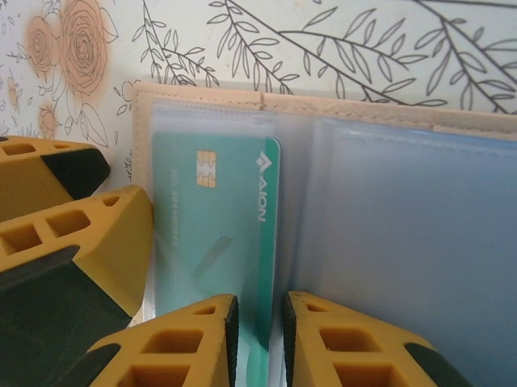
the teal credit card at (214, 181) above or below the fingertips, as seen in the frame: above
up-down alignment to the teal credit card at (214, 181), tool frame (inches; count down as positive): -1.2
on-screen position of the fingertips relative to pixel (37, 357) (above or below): above
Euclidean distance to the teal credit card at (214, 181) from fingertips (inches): 1.6
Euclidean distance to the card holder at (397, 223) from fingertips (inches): 1.8
